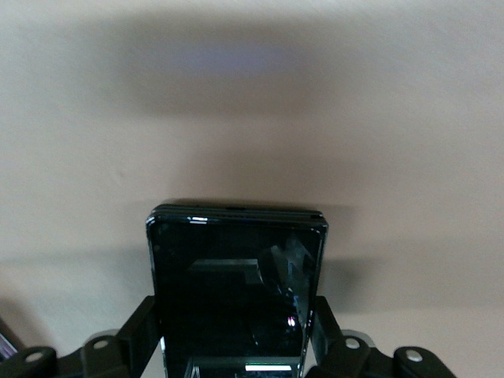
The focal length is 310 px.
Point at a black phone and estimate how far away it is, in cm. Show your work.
Location: (237, 269)
Endpoints: (155, 290), (316, 290)
Apparent size = 316 - 155 = 161 px
Actual size ≈ 7.1 cm
Depth = focal length * actual size / apparent size = 310 * 7.1 / 161 = 13.7 cm
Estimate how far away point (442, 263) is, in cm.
14.6
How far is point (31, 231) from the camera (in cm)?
14.6
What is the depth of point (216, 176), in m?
0.128
